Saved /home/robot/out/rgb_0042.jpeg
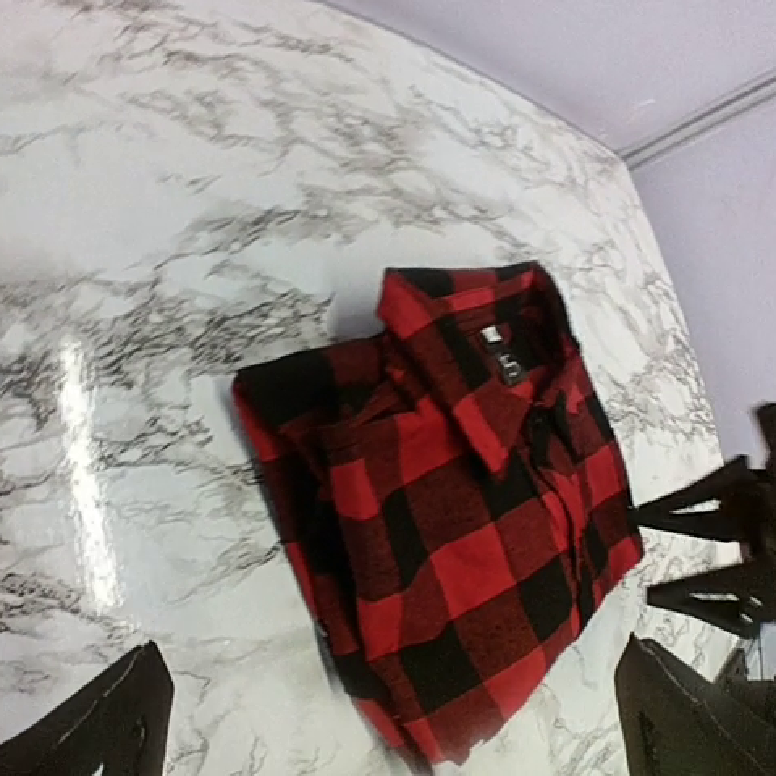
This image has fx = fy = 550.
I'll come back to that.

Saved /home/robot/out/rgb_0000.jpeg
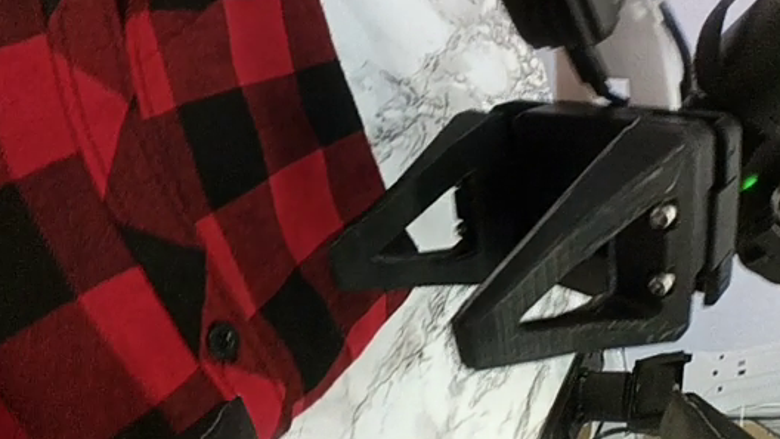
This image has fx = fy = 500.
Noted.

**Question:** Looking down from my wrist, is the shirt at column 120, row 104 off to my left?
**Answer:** Yep

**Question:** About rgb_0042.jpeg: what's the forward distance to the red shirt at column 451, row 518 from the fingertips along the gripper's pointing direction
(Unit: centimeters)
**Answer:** The red shirt at column 451, row 518 is 15.0 centimeters ahead.

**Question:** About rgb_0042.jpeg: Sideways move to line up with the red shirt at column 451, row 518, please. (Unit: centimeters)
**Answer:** Maybe 2.9 centimeters right.

